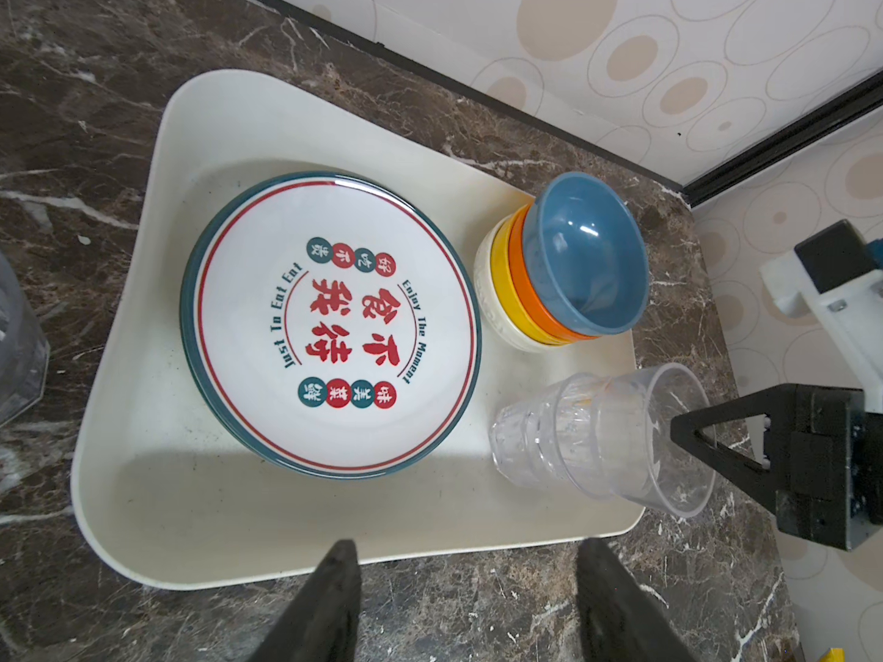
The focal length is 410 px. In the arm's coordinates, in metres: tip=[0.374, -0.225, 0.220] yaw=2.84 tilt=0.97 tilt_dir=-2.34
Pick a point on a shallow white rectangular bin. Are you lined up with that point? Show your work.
Shallow white rectangular bin: pixel (193, 515)
Spot straight below the gripper: (282, 526)
Gap right in the picture ~ -0.047 m
Gap up in the picture ~ 0.007 m
Picture right, in the arm's axes = (cos(yaw), sin(yaw)) = (cos(2.84), sin(2.84)) = (-0.955, 0.297)
Picture up, in the arm's axes = (-sin(yaw), cos(yaw)) = (-0.297, -0.955)
Move = gap right * picture right + gap up * picture up = -0.047 * (-0.955, 0.297) + 0.007 * (-0.297, -0.955) = (0.043, -0.021) m
Target = tip + move = (0.374, -0.225) + (0.043, -0.021) = (0.417, -0.246) m
Distance to move = sqrt(0.043**2 + (-0.021)**2) = 0.048 m
Lined up (within 0.02 m)? 0.048 >= 0.02, so no
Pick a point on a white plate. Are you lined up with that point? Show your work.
White plate: pixel (332, 334)
Spot straight below the gripper: (282, 526)
Gap right in the picture ~ 0.013 m
Gap up in the picture ~ 0.114 m
Picture right, in the arm's axes = (cos(yaw), sin(yaw)) = (cos(2.84), sin(2.84)) = (-0.955, 0.297)
Picture up, in the arm's axes = (-sin(yaw), cos(yaw)) = (-0.297, -0.955)
Move = gap right * picture right + gap up * picture up = 0.013 * (-0.955, 0.297) + 0.114 * (-0.297, -0.955) = (-0.046, -0.105) m
Target = tip + move = (0.374, -0.225) + (-0.046, -0.105) = (0.328, -0.330) m
Distance to move = sqrt((-0.046)**2 + (-0.105)**2) = 0.115 m
Lined up (within 0.02 m)? 0.115 >= 0.02, so no
